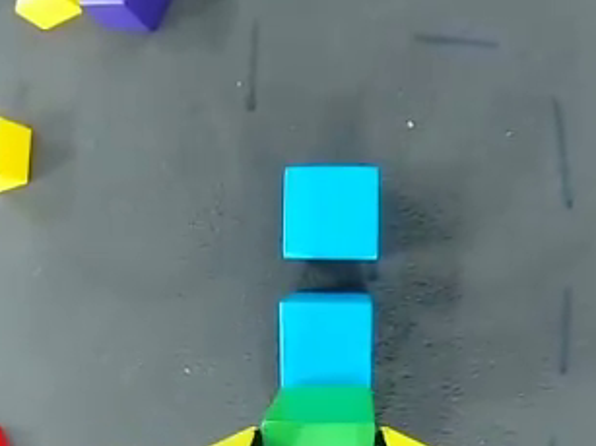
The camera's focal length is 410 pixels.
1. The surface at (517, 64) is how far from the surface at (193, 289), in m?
0.168 m
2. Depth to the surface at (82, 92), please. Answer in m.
0.183 m
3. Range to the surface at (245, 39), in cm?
17.0 cm
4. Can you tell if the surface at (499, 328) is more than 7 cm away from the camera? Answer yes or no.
yes
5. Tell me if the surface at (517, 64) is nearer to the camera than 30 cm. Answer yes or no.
yes
